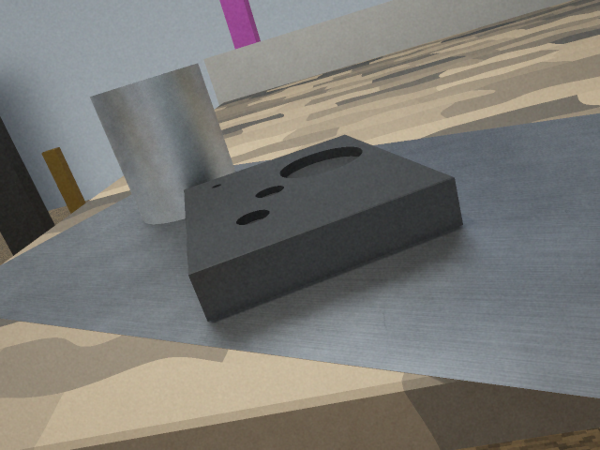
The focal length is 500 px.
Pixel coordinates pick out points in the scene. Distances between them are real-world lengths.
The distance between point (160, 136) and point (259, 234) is 161 mm.
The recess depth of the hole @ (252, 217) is 5 mm.
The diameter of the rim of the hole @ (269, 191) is 17 mm.
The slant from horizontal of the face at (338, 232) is 90°.
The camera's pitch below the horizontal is 20°.
